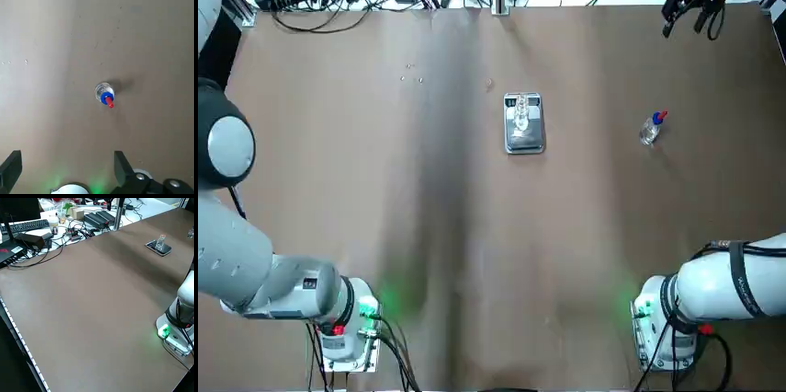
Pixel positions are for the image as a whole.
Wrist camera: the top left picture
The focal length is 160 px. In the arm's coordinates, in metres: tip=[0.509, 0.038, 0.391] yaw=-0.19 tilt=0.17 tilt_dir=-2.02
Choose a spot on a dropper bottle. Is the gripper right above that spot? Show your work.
Dropper bottle: at (104, 95)
Spot straight below the gripper: (80, 82)
Error right in the image ≈ 0.069 m
Error up in the image ≈ -0.017 m
Image right, in the arm's axes = (cos(yaw), sin(yaw)) = (cos(-0.19), sin(-0.19)) = (0.982, -0.189)
Image up, in the arm's axes = (-sin(yaw), cos(yaw)) = (0.189, 0.982)
Move = error right * image right + error up * image up = 0.069 * (0.982, -0.189) + (-0.017) * (0.189, 0.982) = (0.065, -0.030) m
New position = tip + move = (0.509, 0.038) + (0.065, -0.030) = (0.574, 0.008) m
Distance to move = sqrt(0.065^2 + (-0.030)^2) = 0.072 m
Lined up (within 0.02 m)? 0.072 >= 0.02, so no
